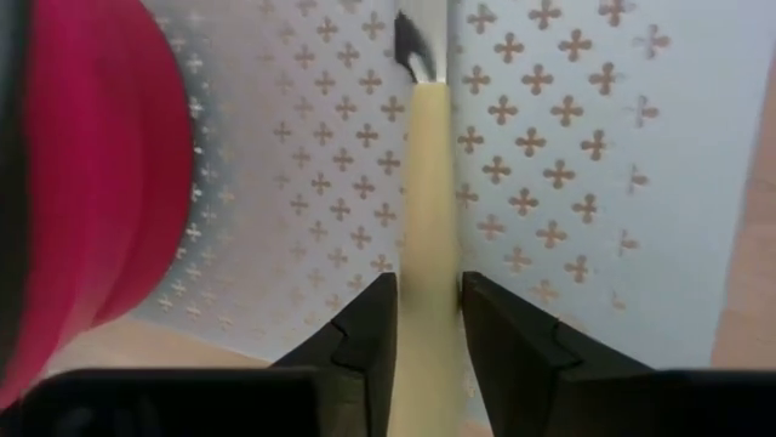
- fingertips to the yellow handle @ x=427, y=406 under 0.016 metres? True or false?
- false
